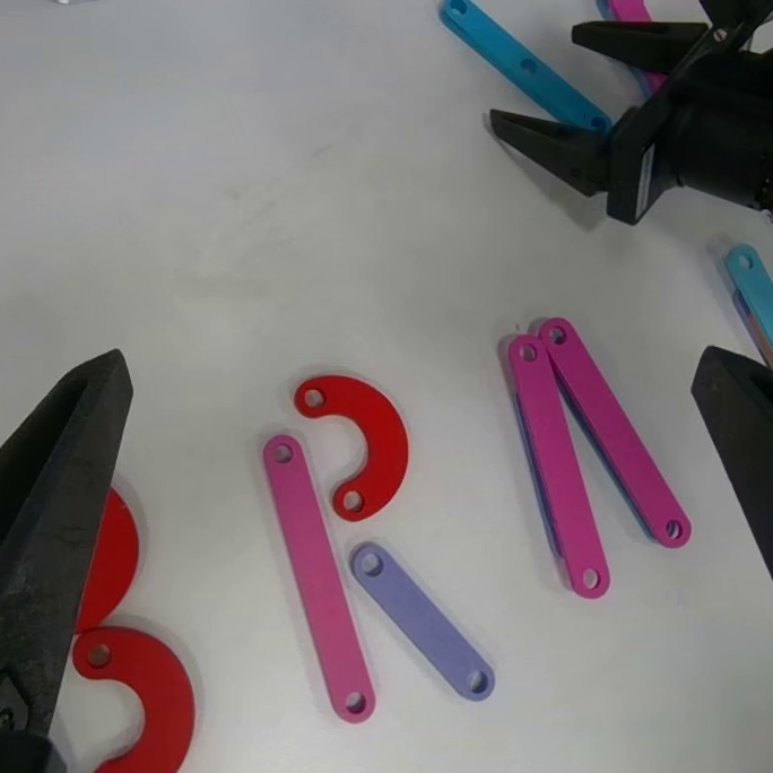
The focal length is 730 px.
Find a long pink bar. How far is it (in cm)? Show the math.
Location: (611, 431)
Endpoints: (546, 321), (681, 546)
Apparent size = √((681 - 546)² + (546 - 321)²) = 262 px
Physical size ≈ 13.0 cm
Distance from the camera = focal length × physical size / apparent size = 730 × 13.0 / 262 = 36.2 cm
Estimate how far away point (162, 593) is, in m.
0.310
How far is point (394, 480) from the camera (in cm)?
33.7
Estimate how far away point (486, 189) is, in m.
0.387
